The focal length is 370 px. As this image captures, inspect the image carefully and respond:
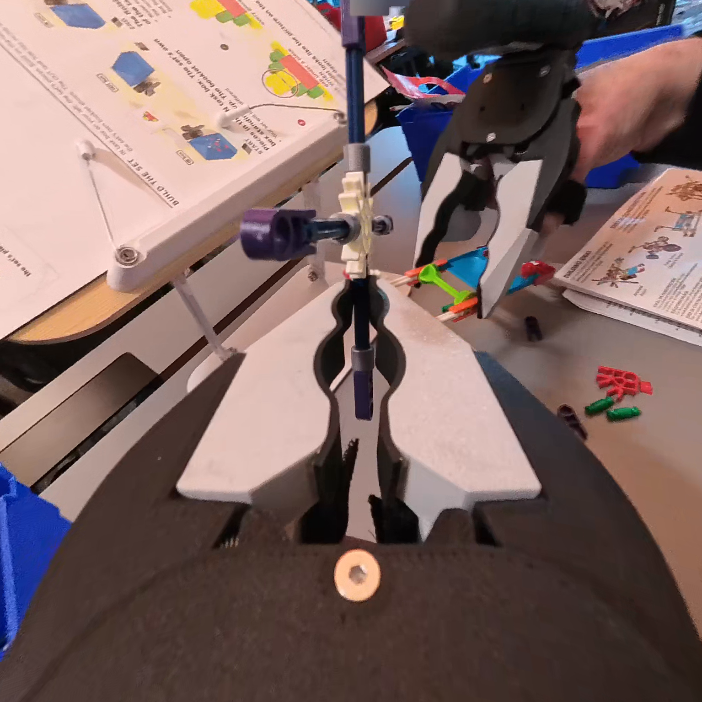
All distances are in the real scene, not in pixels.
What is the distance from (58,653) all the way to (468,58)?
104.0 centimetres

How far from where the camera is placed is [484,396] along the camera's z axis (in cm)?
8.2

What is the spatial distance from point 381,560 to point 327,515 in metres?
0.222

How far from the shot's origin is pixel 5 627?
0.280 metres

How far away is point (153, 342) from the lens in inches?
18.82

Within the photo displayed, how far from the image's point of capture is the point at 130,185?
0.235m

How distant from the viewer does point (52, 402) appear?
1.503 ft

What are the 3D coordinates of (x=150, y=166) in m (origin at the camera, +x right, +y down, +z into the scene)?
(-0.134, -0.126, 0.242)

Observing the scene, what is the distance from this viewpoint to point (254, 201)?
25.6 cm

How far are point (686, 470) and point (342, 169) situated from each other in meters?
0.669

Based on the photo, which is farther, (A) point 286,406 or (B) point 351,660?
(A) point 286,406

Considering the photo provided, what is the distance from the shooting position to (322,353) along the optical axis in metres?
0.096

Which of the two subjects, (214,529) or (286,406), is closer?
(214,529)

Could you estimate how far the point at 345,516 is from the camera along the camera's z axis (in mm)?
257

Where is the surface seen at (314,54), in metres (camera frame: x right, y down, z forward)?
(-0.032, -0.265, 0.306)

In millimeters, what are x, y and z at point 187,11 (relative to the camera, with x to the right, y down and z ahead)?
(-132, -276, 278)

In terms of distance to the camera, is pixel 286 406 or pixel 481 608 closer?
pixel 481 608

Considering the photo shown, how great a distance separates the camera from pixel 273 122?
0.280m

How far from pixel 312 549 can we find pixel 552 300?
33.1 centimetres

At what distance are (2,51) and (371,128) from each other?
259 millimetres

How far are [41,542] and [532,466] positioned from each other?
0.275 metres
